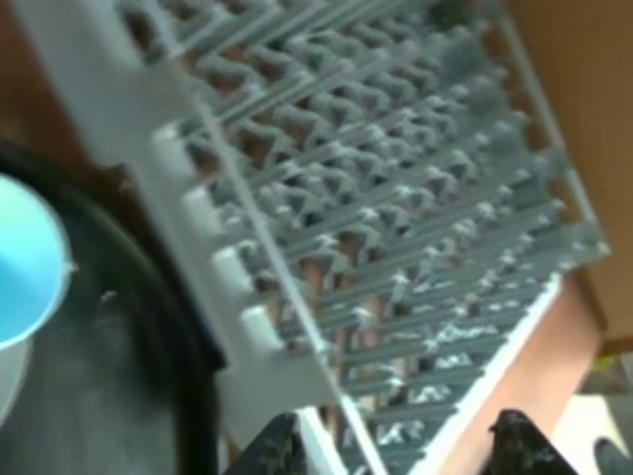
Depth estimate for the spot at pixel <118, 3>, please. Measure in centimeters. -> About 40.8 centimeters.
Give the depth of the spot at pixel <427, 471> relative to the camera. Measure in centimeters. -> About 55.1 centimeters.
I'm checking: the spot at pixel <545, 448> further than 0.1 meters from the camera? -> No.
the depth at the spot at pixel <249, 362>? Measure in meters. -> About 0.442 meters.
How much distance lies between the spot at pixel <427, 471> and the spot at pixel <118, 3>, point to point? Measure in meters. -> About 0.410 meters.
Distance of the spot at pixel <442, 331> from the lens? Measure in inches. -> About 25.0 inches.
